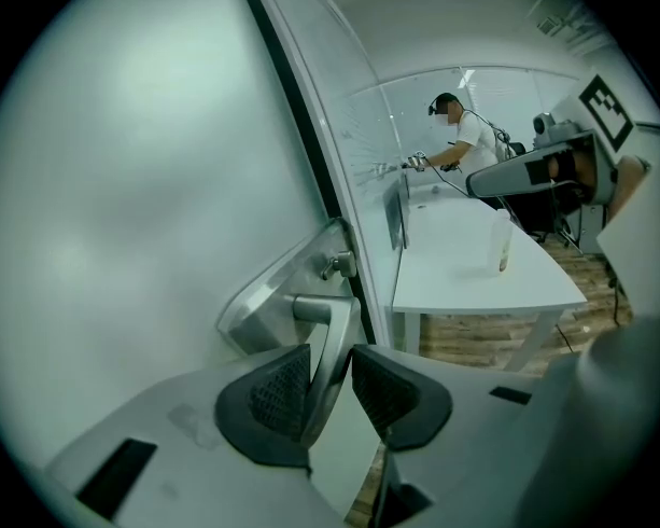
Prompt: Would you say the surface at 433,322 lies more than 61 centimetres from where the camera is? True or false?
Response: True

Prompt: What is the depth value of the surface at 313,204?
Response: I'd say 0.191 metres.

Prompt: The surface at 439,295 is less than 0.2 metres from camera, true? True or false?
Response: False

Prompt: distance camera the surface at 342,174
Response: I'd say 0.197 metres.

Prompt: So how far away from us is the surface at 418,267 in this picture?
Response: Estimated at 0.546 metres.

